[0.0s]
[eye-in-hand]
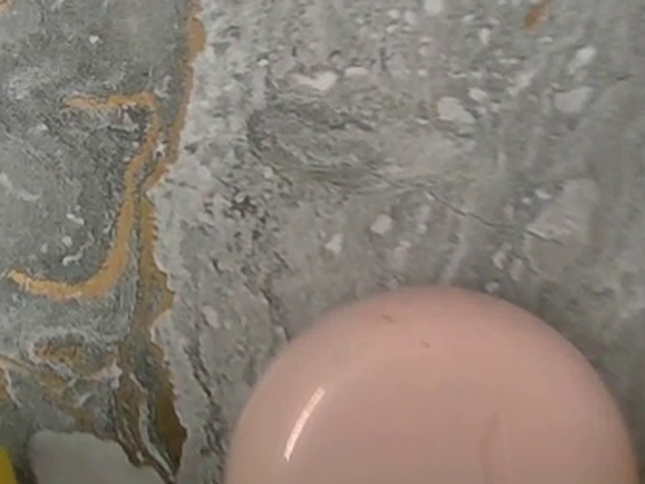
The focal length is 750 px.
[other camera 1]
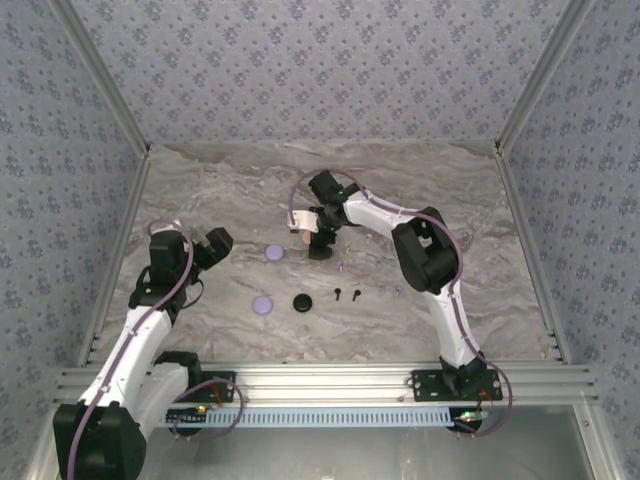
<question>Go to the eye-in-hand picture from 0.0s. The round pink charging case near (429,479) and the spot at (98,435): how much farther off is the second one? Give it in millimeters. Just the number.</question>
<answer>20</answer>
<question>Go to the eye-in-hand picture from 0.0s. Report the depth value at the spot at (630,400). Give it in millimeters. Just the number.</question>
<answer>106</answer>
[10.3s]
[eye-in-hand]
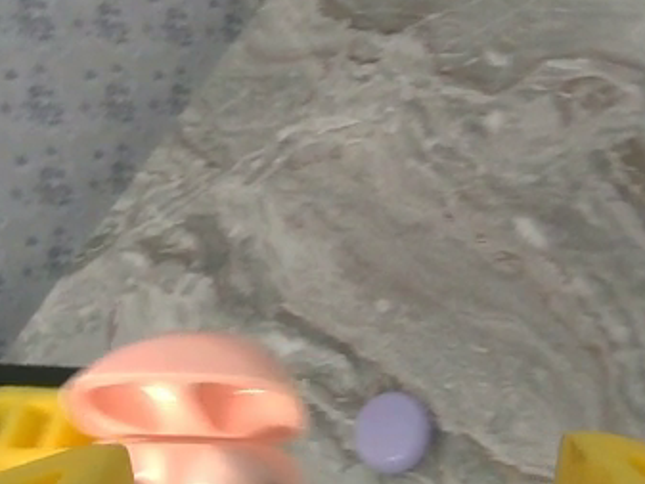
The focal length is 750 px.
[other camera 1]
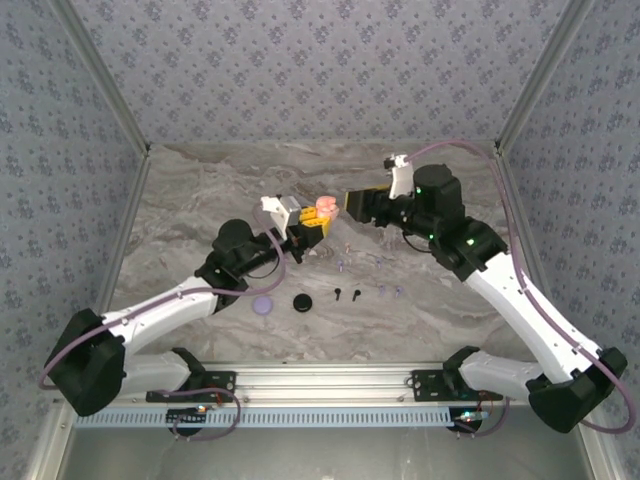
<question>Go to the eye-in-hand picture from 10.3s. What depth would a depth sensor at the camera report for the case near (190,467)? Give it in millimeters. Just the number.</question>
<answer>142</answer>
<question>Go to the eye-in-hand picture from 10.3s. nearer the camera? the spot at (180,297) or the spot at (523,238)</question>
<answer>spot at (523,238)</answer>
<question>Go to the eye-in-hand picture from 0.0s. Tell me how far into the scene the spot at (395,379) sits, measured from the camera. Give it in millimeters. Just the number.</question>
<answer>82</answer>
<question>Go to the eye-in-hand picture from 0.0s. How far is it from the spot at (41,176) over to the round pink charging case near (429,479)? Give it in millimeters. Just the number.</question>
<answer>61</answer>
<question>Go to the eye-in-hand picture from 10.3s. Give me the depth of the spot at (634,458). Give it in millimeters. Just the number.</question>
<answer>83</answer>
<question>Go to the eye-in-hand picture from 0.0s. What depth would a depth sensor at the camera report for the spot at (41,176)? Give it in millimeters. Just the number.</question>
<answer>98</answer>
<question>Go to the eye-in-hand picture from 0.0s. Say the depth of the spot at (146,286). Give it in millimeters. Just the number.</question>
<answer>100</answer>
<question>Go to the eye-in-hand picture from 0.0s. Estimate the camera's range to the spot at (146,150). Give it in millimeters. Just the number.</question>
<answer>99</answer>
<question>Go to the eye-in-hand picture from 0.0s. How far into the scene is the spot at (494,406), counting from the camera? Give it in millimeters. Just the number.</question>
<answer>82</answer>
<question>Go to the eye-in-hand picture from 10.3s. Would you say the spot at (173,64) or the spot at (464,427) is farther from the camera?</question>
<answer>spot at (173,64)</answer>
